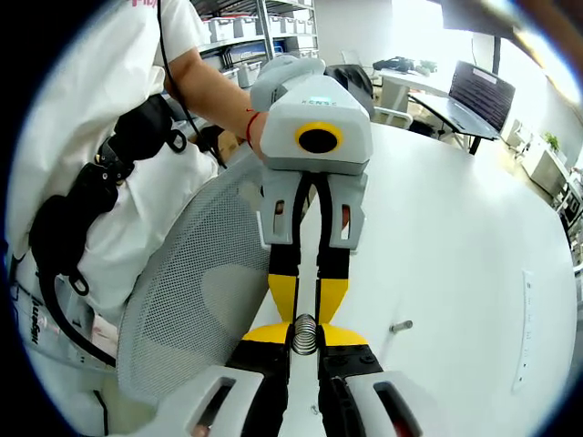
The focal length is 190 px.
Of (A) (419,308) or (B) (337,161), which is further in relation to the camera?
(A) (419,308)

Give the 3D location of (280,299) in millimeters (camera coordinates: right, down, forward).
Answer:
(-14, 48, 131)

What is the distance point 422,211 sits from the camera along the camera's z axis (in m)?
0.348

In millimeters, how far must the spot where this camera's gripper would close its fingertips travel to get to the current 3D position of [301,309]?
162

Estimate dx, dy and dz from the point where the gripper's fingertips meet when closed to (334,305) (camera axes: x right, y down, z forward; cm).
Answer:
(2.1, -1.0, 0.4)

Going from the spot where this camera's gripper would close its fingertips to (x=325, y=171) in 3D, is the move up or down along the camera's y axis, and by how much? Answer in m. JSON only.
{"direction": "up", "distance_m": 0.109}

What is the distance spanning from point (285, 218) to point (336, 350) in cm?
9.6

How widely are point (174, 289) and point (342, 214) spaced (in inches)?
9.46

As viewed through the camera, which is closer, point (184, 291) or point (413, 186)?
point (184, 291)

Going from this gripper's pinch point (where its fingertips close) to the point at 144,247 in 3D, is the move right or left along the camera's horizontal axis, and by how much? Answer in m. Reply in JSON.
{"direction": "left", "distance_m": 0.174}

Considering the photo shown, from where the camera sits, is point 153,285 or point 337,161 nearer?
point 337,161

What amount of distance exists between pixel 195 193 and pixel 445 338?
1.480 ft

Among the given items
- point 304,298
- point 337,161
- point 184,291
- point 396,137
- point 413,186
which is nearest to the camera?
point 337,161

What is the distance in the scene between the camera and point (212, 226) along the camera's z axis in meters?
0.268

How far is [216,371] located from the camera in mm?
48

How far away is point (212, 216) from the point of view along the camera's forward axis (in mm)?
267

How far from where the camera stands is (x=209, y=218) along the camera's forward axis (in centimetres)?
26.3

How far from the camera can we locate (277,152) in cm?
12.1

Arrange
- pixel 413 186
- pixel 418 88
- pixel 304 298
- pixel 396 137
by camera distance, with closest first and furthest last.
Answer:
pixel 304 298 < pixel 413 186 < pixel 396 137 < pixel 418 88

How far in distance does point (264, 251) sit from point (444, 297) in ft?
1.089

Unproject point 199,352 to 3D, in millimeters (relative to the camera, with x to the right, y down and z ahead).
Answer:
(-157, 186, 226)

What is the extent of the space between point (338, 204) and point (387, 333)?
222 millimetres

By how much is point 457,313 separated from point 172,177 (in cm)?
47.5

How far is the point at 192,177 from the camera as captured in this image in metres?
0.230

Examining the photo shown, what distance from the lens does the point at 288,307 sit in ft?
0.427

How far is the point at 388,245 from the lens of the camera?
12.52 inches

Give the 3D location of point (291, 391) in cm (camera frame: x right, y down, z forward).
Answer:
(-1.3, 22.9, 20.7)
